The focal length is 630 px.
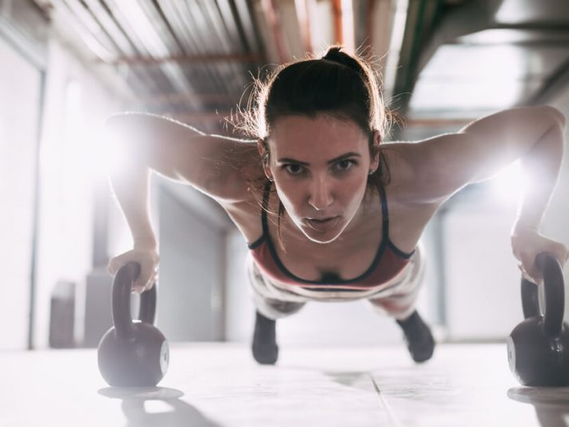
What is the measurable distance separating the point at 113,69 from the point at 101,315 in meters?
2.86

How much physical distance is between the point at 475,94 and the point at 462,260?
5868 millimetres

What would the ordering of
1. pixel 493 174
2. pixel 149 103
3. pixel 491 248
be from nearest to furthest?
pixel 493 174, pixel 149 103, pixel 491 248

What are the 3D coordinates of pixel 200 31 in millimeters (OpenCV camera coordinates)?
(-787, -1717, 6014)

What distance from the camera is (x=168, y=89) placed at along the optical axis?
25.2 feet

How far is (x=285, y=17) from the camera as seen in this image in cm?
625

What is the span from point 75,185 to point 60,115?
76 centimetres

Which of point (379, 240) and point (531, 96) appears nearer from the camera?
point (379, 240)

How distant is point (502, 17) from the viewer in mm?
5405

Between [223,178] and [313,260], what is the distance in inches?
16.6

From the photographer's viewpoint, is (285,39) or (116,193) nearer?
(116,193)

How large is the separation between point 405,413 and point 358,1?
519 cm

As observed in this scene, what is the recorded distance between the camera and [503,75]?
6871 millimetres

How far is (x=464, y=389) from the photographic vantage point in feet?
5.11

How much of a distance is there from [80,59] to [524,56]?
15.7 ft

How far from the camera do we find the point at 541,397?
1.36m

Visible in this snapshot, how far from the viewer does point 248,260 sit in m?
2.64

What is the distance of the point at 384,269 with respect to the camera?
2.10 metres

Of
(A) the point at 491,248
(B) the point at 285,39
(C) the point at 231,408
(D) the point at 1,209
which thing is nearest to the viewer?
(C) the point at 231,408

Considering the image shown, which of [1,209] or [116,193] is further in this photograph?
[1,209]

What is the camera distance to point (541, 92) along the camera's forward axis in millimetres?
7609

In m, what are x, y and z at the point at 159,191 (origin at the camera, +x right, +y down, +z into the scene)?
(-1.93, -0.34, 9.88)

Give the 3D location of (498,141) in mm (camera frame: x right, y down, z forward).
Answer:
(632, -213, 1842)
